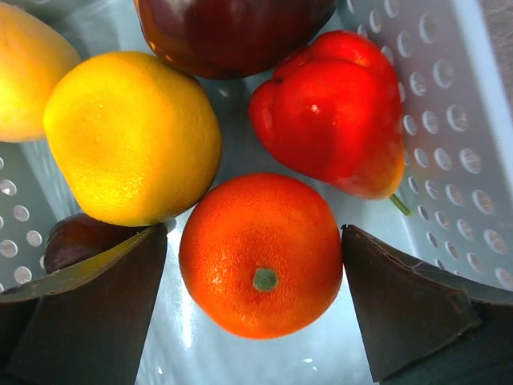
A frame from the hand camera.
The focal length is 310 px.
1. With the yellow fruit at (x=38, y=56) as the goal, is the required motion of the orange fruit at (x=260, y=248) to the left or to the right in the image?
Left.
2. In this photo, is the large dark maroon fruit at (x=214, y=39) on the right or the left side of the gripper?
Left.
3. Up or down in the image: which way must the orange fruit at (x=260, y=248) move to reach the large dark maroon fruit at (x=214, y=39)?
Up.
